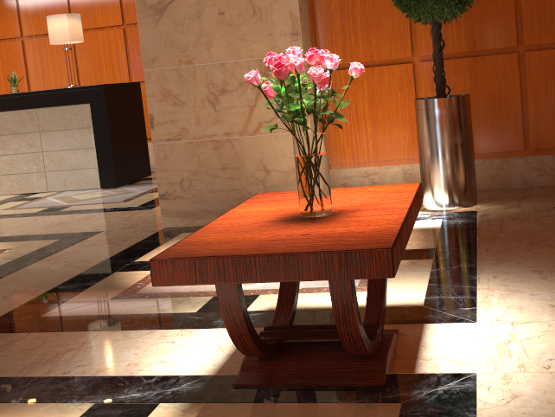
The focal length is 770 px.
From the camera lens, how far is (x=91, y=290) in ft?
13.7

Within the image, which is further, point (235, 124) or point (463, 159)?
point (235, 124)

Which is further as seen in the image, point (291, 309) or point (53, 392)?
point (291, 309)

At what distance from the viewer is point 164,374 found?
285 centimetres

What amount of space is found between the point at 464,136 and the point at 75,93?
4768mm

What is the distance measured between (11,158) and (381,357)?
23.4ft

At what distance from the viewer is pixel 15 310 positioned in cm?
396

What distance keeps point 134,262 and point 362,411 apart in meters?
2.65

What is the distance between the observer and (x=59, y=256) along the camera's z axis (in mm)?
5168

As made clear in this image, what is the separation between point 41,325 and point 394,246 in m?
2.10

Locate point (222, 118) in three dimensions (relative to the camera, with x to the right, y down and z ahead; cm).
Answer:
(-43, -72, 607)

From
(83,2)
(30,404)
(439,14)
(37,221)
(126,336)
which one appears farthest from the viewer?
(83,2)

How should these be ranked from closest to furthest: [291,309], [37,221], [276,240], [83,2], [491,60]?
[276,240] → [291,309] → [491,60] → [37,221] → [83,2]

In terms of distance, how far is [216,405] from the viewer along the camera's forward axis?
2.53 metres

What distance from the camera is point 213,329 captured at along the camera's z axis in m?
3.30

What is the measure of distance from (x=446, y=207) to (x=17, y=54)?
7.88 m

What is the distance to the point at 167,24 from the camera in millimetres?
6043

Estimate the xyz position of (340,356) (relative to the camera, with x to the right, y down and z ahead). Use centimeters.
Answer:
(22, 52, 270)

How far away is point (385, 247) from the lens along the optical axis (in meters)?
2.12

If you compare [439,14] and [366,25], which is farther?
[366,25]

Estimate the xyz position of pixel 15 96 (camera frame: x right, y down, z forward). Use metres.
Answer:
(-2.92, -1.25, 8.60)

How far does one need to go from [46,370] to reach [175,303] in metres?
0.85

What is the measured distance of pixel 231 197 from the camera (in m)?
6.18
